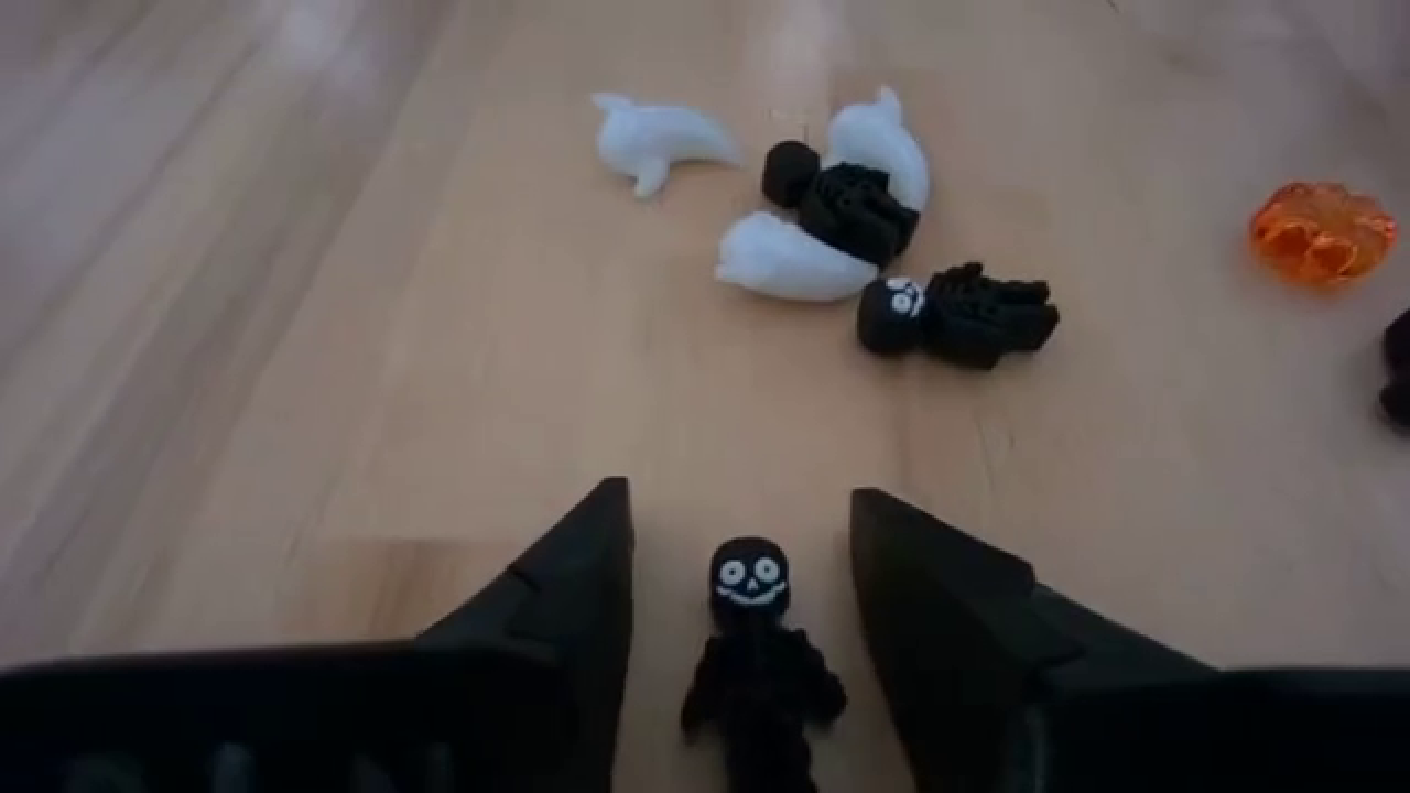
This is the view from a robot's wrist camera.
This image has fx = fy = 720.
**Question:** Need depth of the orange pumpkin at (1322, 230) from the camera. Reply in plain English.
**Answer:** It's 12.7 centimeters away.

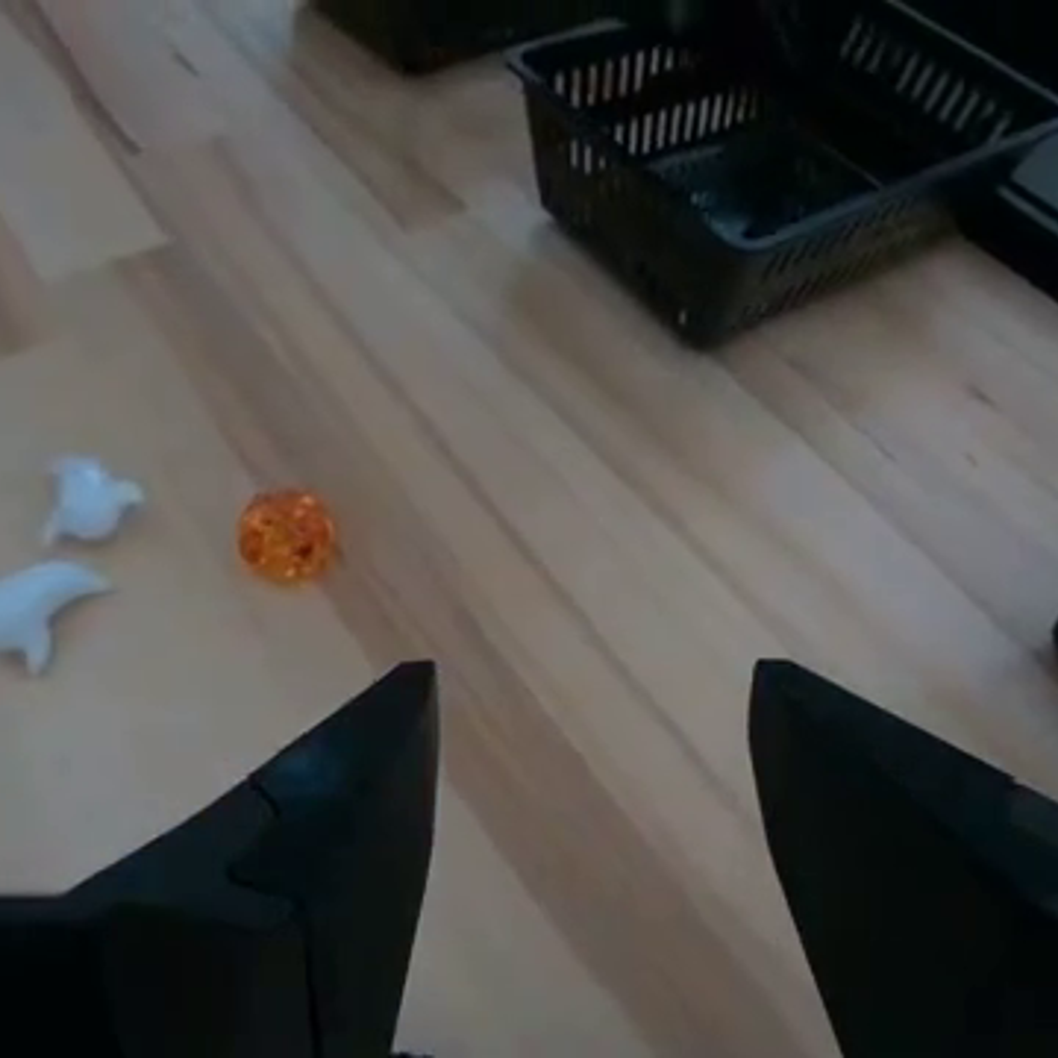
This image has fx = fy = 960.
**Question:** Need depth of the orange ball at (289, 536) from the camera. Reply in plain English.
**Answer:** It's 24.0 centimeters away.

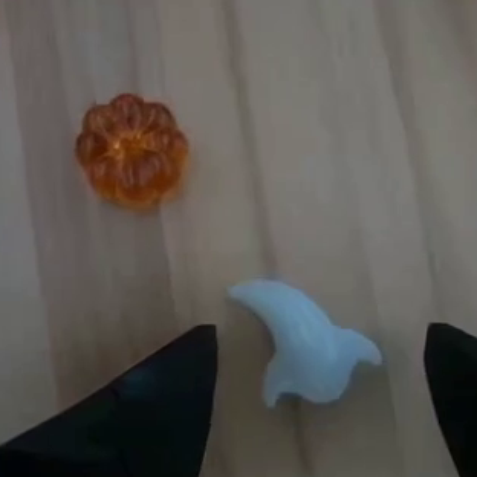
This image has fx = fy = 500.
**Question:** Need depth of the white ghost at (303, 352) from the camera. Reply in plain English.
**Answer:** It's 11.2 centimeters away.

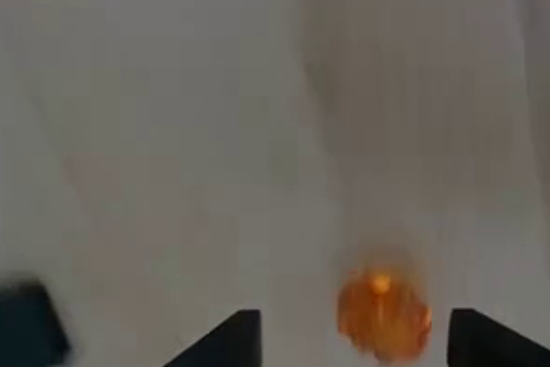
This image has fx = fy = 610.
**Question:** Need depth of the tiny orange trinket at (382, 314) from the camera. Reply in plain English.
**Answer:** It's 14.7 centimeters away.

